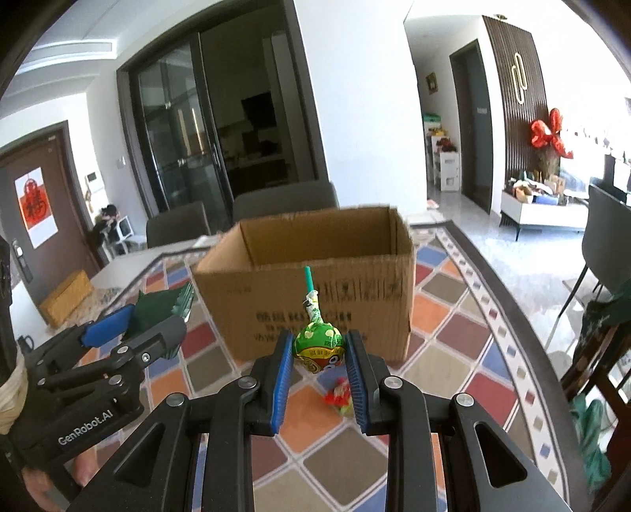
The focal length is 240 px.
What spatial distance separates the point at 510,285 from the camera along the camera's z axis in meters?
1.312

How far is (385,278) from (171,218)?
1.044 meters

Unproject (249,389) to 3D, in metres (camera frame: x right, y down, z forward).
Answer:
(-0.023, 0.039, 0.071)

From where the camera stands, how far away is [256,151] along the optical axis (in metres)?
3.201

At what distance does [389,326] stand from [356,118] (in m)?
1.314

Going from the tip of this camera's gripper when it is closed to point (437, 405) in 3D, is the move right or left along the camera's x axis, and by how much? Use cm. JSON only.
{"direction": "right", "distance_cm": 3.8}

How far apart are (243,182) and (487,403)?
375.5 centimetres

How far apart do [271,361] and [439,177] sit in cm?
375.2

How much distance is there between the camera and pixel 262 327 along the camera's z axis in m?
0.265

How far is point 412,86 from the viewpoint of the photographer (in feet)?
3.297

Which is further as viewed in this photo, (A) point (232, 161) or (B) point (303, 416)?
(A) point (232, 161)

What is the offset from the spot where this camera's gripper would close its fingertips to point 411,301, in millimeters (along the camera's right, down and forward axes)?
(86, -7, 90)

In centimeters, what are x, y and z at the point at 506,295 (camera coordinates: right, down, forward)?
(31.6, 4.0, 31.9)

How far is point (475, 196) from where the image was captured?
8.870ft

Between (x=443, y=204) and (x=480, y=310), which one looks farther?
(x=443, y=204)

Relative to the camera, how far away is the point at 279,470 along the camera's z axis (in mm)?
183

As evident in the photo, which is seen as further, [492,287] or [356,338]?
[492,287]

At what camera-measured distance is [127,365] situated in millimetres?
78

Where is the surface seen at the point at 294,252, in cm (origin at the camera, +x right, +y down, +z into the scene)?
(-3.8, -2.9, 37.0)

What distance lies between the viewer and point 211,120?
1324 mm

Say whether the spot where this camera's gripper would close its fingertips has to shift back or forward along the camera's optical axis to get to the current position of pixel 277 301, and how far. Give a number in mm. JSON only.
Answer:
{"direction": "forward", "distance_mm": 110}

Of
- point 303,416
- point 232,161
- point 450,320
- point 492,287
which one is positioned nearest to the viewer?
point 303,416

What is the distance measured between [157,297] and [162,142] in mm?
2008

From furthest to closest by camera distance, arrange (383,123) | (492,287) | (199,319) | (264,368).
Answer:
(383,123), (199,319), (492,287), (264,368)

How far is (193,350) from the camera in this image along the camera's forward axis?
1.140 ft

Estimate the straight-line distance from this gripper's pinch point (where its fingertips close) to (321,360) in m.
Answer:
0.021

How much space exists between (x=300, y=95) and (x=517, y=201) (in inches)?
77.17
